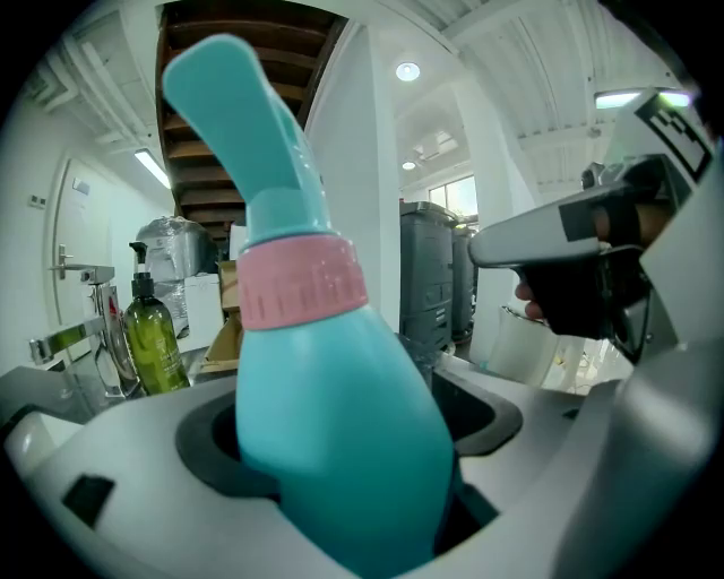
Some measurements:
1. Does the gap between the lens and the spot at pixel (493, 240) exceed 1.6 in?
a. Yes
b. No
a.
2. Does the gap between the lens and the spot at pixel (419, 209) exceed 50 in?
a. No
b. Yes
a.
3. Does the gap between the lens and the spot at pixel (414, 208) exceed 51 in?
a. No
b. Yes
a.
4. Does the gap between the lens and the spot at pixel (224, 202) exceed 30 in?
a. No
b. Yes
b.
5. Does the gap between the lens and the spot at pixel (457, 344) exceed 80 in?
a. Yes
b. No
b.
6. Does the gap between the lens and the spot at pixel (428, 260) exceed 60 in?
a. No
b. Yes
a.
